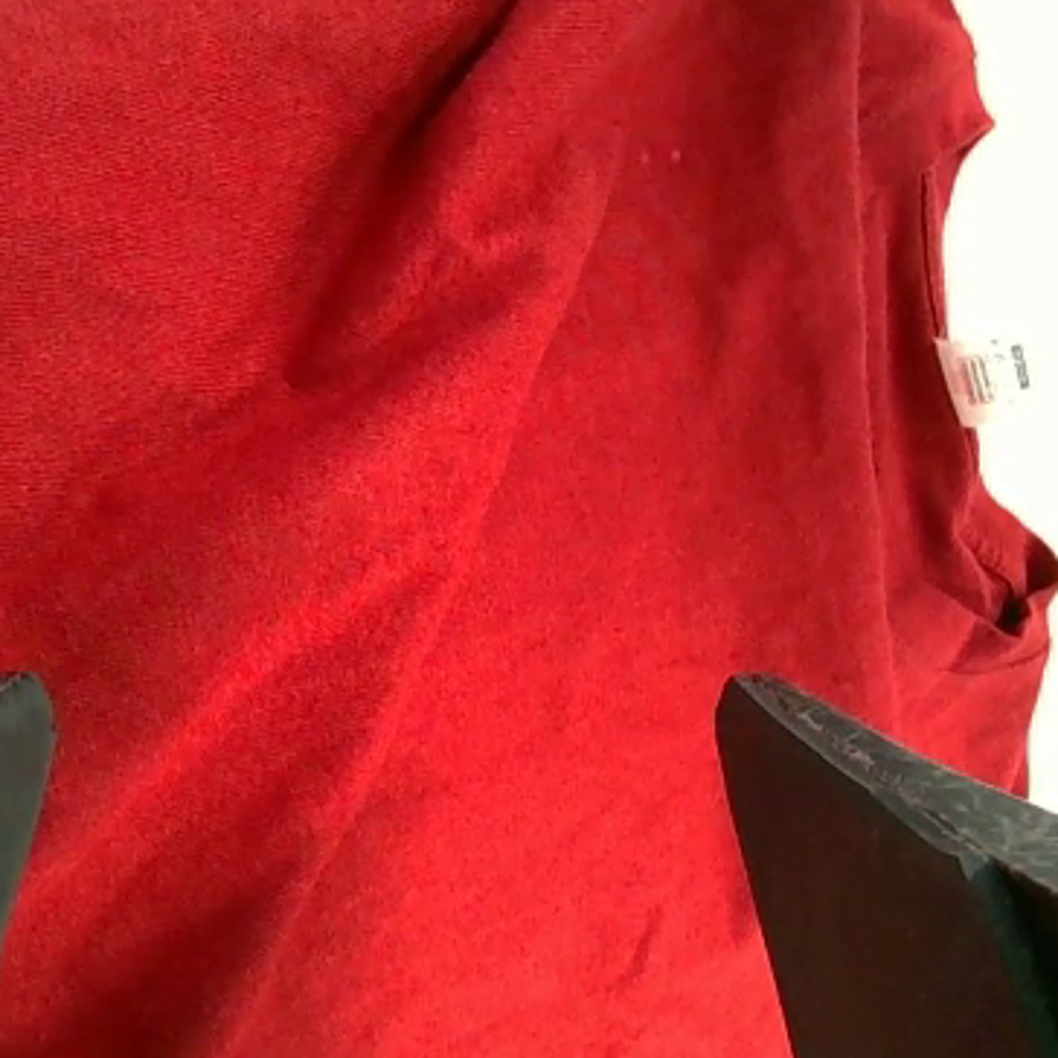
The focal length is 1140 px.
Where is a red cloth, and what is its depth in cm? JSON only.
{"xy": [347, 335], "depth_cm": 17.7}
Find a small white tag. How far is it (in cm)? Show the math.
Location: (986, 367)
Edge pixels: (980, 340), (994, 417)
Apparent size = √((994 − 980)² + (417 − 340)²) = 78 px
Actual size ≈ 2.1 cm
Distance from the camera = focal length × actual size / apparent size = 1140 × 2.1 / 78 = 30.7 cm
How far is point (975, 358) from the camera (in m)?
0.30
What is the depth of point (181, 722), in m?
0.16
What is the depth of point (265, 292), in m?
0.17
